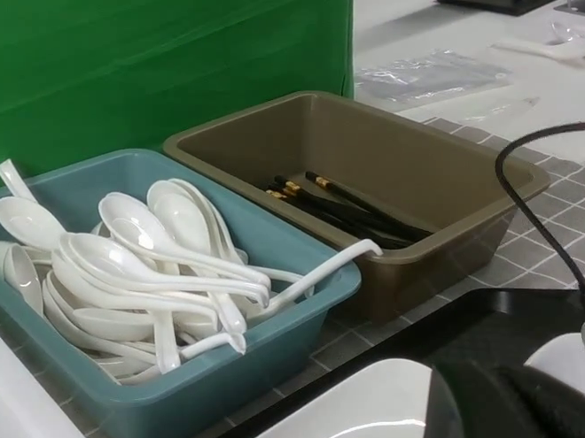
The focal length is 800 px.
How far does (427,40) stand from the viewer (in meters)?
1.388

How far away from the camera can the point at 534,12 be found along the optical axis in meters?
1.534

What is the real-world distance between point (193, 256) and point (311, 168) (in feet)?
1.134

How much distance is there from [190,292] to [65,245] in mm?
107

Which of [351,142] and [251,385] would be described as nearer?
[251,385]

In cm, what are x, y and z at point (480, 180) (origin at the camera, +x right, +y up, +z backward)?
(17.6, 3.7, -78.8)

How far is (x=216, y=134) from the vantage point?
820 millimetres

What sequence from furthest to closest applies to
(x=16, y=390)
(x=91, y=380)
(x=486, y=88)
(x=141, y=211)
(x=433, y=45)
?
(x=433, y=45) → (x=486, y=88) → (x=141, y=211) → (x=91, y=380) → (x=16, y=390)

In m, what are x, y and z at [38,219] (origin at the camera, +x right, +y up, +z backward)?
(-0.215, -0.001, -0.659)

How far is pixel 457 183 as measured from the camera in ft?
2.645

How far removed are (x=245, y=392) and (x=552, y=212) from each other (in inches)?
17.20

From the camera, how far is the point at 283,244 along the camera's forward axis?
654 mm

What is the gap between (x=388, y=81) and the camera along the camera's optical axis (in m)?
1.209

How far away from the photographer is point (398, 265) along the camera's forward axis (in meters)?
0.629

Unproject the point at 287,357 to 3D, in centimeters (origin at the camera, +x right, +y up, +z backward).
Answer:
(-0.4, -10.3, -59.7)

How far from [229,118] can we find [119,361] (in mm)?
344

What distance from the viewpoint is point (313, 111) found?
899 millimetres

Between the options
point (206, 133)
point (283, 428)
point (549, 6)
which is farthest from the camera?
point (549, 6)

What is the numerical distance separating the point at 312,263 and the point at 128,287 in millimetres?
144

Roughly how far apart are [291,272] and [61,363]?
8.48 inches

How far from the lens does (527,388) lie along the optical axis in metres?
0.103

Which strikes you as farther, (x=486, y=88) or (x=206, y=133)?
(x=486, y=88)
